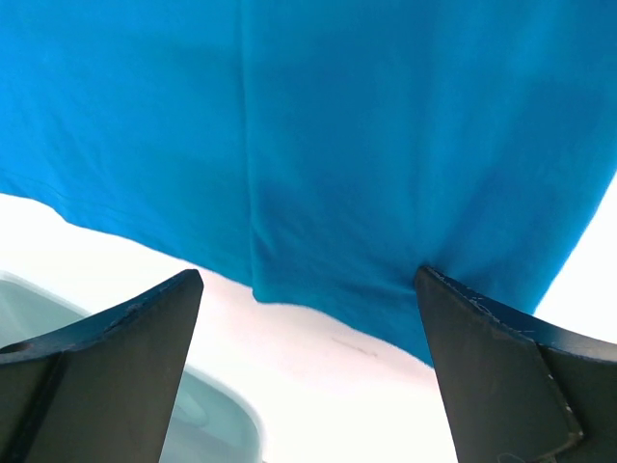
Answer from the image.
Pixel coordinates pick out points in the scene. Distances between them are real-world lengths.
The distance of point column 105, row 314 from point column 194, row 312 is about 0.05 m.
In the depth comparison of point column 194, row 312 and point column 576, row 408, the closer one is point column 576, row 408.
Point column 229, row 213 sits 0.17 m from the camera.
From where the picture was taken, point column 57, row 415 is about 0.07 m away.
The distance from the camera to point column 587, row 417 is 0.06 m.
